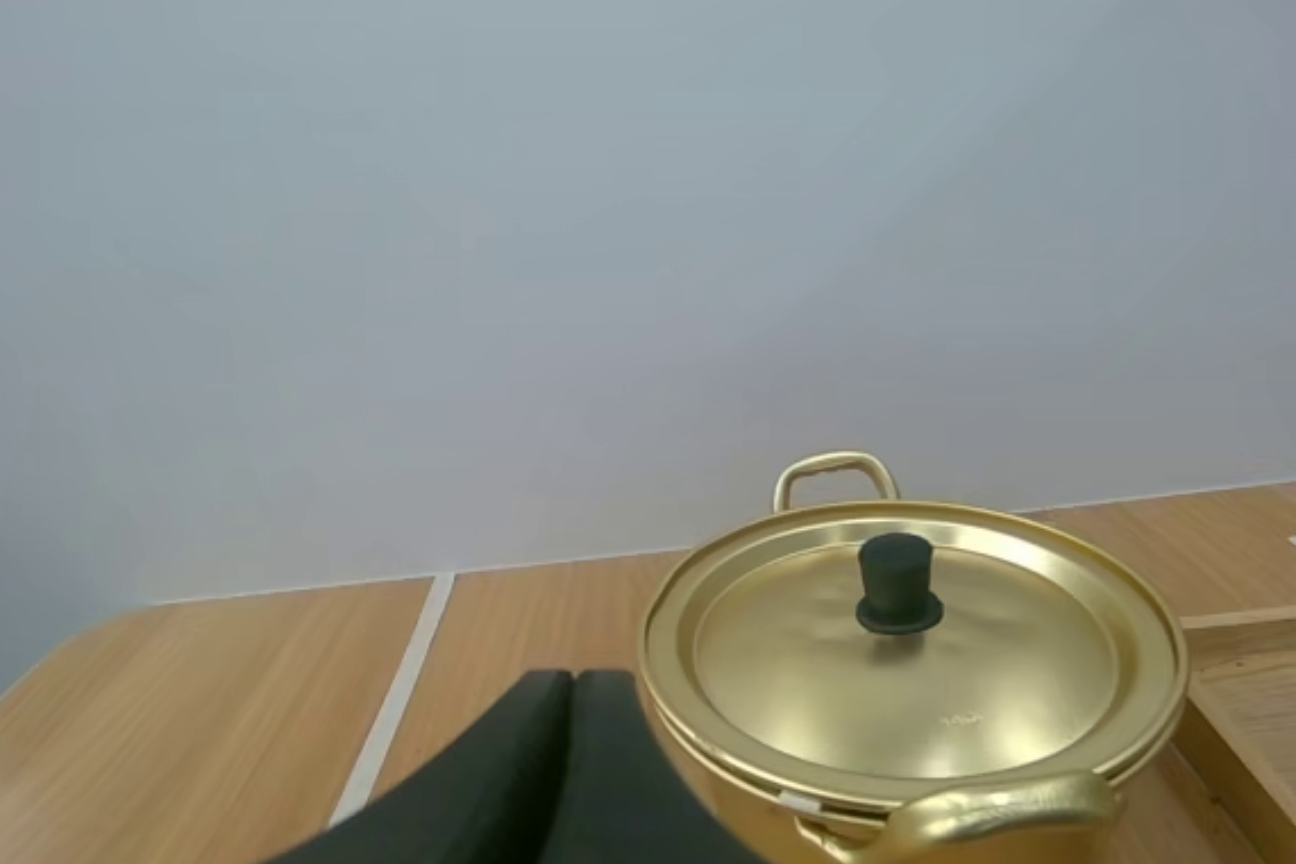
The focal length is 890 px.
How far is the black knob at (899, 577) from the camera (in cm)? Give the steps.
Physical size ≈ 3.2 cm
Opposite edges: (899, 534), (899, 633)
Size in pixels = 633 - 534 = 99 px
Distance = focal length · physical size / size in pixels = 890 · 3.2 / 99 = 28.8 cm
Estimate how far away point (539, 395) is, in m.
0.47
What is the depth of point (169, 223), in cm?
43.2
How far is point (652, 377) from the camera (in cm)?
46.9
